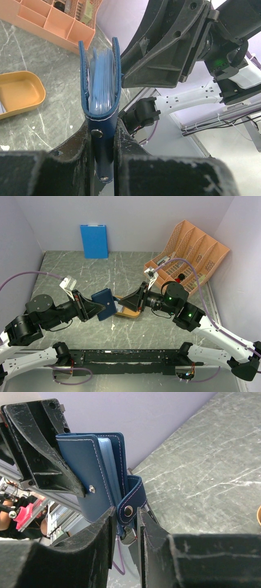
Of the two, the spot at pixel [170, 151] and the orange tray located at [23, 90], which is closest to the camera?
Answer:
The orange tray located at [23, 90]
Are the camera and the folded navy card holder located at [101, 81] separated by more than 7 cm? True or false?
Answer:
True
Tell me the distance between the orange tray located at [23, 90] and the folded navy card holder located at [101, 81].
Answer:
45.8 cm
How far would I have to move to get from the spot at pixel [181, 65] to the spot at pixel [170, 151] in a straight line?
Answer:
63.6 cm
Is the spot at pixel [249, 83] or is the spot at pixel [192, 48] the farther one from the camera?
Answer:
The spot at pixel [249, 83]
